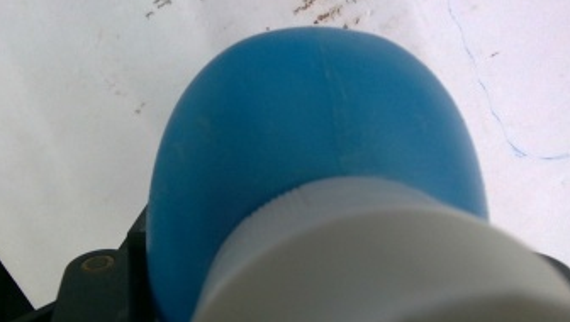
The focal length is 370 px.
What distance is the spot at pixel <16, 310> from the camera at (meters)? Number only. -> 0.306
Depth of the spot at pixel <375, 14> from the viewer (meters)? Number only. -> 0.208
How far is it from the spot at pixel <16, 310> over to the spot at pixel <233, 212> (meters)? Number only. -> 0.345
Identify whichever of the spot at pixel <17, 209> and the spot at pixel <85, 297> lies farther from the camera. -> spot at pixel <17, 209>
